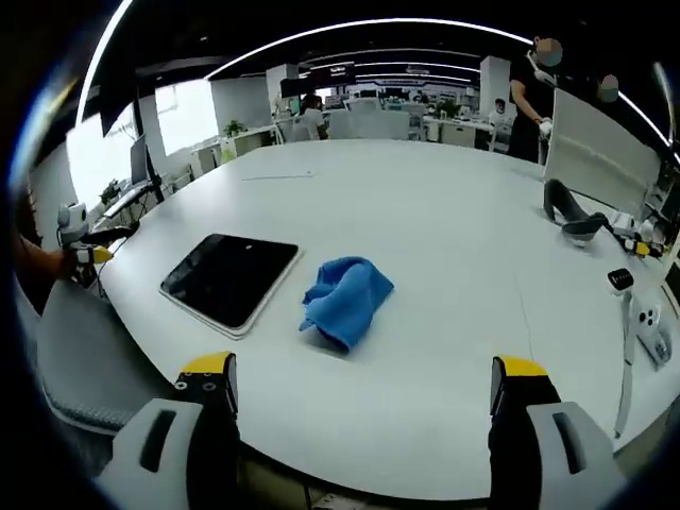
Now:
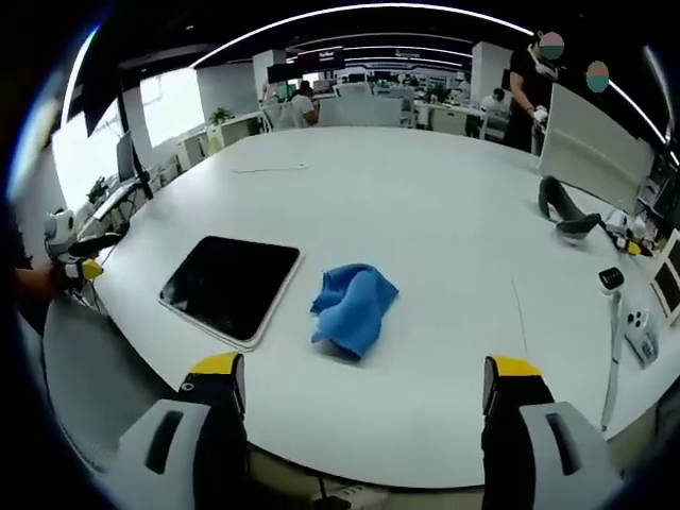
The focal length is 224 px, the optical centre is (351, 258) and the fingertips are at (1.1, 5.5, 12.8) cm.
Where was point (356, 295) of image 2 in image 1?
[347, 286]
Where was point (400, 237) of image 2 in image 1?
[399, 237]
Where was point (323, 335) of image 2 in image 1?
[311, 322]
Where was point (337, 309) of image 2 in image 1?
[327, 298]
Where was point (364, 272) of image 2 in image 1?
[359, 265]
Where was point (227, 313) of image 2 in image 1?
[222, 303]
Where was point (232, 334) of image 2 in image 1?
[223, 321]
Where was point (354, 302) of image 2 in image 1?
[345, 292]
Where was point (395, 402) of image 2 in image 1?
[387, 400]
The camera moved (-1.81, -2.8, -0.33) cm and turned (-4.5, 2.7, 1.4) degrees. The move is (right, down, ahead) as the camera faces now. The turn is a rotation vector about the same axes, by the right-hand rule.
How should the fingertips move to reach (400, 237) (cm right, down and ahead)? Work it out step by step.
Same point in image 1: (399, 237)
Lens distortion: small
Corrected for the turn = (399, 237) rotated by (4.5, -2.7, -1.4) degrees = (388, 218)
Disparity in y = 218 - 237 = -19 px
Pixels from centre = 218 - 258 = -40 px
Depth = (focal length * move down - pixels from centre * move ahead) / disparity = (224 * (-2.8) - (-40) * (-0.33)) / (-19) = (-627.2 - 13.2) / (-19) = -640.4 / (-19) = 33.7 cm
Right of the camera = (x - centre x) * depth / focal length = (400 - 351) * 33.7 / 224 = 7.4 cm
Down from the camera = (y - centre y) * depth / focal length = (237 - 258) * 33.7 / 224 = -3.2 cm
Offset = (right, down, depth) - fingertips = (7.4, -3.2, 33.7) - (1.1, 5.5, 12.8) = (6.3, -8.7, 20.9) cm
Would closing now pinch that exact spot? no
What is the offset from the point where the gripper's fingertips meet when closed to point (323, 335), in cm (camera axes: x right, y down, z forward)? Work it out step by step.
Same point in image 1: (311, 322)
Lens distortion: small
Corrected for the turn = (311, 322) rotated by (4.5, -2.7, -1.4) degrees = (302, 305)
Disparity in y = 305 - 335 = -30 px
Pixels from centre = 305 - 258 = 47 px
Depth = (focal length * move down - pixels from centre * move ahead) / disparity = (224 * (-2.8) - 47 * (-0.33)) / (-30) = (-627.2 - (-15.51)) / (-30) = -611.69 / (-30) = 20.4 cm
Right of the camera: about -2.7 cm
Down from the camera: about 7.4 cm
Offset = (right, down, depth) - fingertips = (-2.7, 7.4, 20.4) - (1.1, 5.5, 12.8) = (-3.8, 1.9, 7.6) cm
Would closing now pinch that exact spot? no
